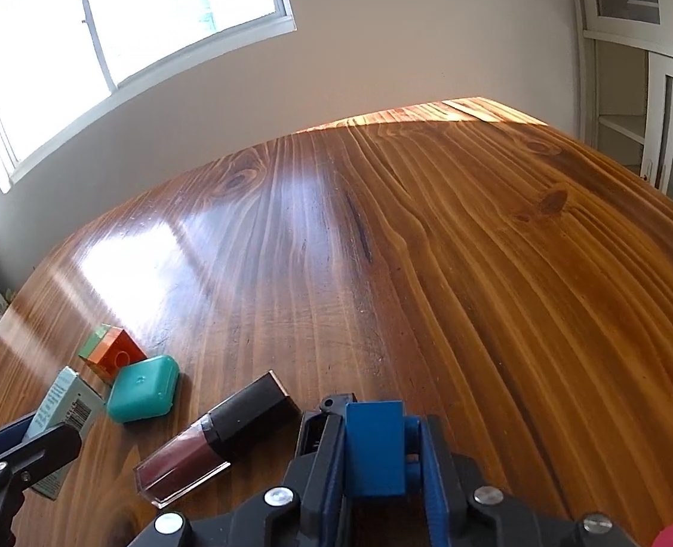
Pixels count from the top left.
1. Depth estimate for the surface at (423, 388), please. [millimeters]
161
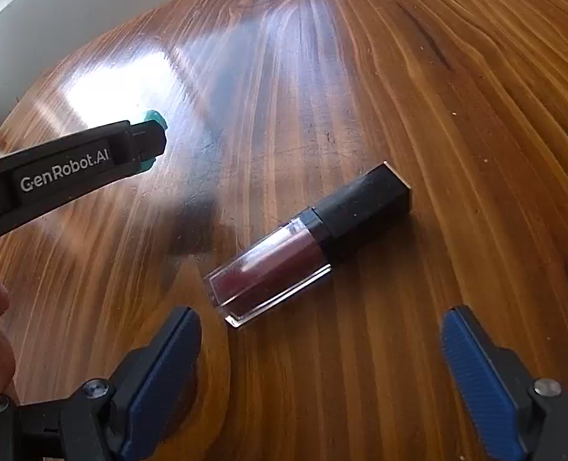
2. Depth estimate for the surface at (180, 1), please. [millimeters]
546
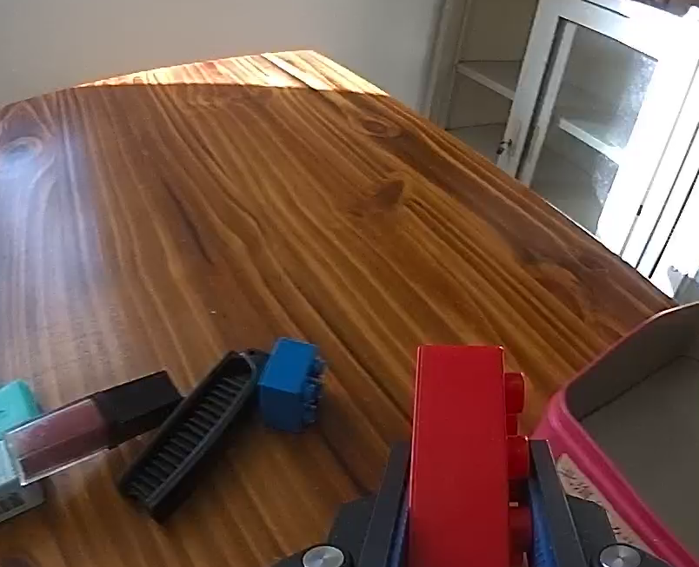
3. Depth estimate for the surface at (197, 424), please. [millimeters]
236
